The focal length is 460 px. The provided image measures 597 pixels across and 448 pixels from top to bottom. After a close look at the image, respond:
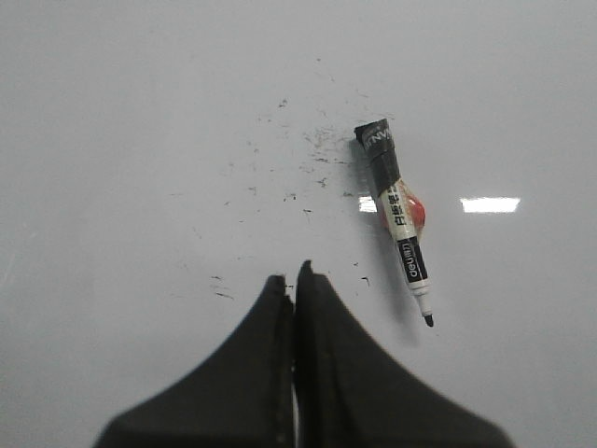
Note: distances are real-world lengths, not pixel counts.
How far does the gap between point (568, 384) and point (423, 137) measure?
0.192 meters

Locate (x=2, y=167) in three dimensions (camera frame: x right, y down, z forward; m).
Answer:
(-0.220, -0.026, 0.341)

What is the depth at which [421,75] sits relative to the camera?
12.86 inches

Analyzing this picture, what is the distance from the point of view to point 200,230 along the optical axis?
12.91 inches

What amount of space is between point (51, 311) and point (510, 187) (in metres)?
0.335

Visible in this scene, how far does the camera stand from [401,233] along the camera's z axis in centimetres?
28.6

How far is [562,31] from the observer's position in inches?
12.75

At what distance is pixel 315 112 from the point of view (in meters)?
0.329

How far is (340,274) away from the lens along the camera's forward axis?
0.320 metres

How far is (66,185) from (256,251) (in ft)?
0.486

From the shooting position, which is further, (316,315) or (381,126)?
(381,126)

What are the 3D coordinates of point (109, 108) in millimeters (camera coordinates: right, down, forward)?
(-140, -70, 339)

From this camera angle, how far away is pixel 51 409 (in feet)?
1.065

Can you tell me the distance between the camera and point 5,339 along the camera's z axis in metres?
0.330

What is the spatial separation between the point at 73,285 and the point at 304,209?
0.174m

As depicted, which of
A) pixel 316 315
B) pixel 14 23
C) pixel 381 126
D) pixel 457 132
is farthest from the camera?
pixel 14 23

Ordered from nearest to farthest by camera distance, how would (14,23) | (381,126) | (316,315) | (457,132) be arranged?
(316,315), (381,126), (457,132), (14,23)

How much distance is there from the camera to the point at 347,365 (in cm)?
7.7

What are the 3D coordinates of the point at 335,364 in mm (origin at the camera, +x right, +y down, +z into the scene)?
(6, 27, 77)

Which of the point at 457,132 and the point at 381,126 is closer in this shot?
the point at 381,126

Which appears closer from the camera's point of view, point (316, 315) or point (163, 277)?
point (316, 315)

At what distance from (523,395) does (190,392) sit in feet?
1.021

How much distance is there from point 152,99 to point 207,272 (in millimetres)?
133
